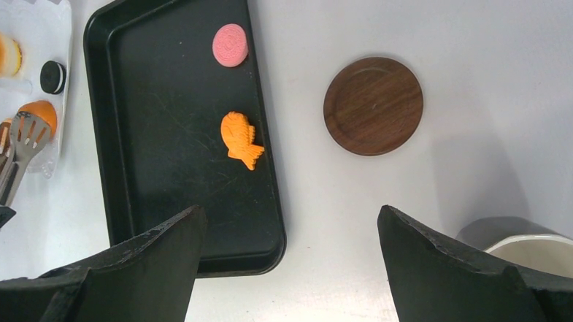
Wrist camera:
| closer object to fingertips the orange fish pastry vs the black tray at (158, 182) | orange fish pastry |
| gripper advance to level with the pink cookie (cm) | 23.8 |
| the pink cookie left/right of gripper | left |
| TCP to the wooden coaster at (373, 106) along tool axis (cm) | 14.5 |
| the wooden coaster horizontal offset from tool tip (cm; count right as positive) | 7.2 |
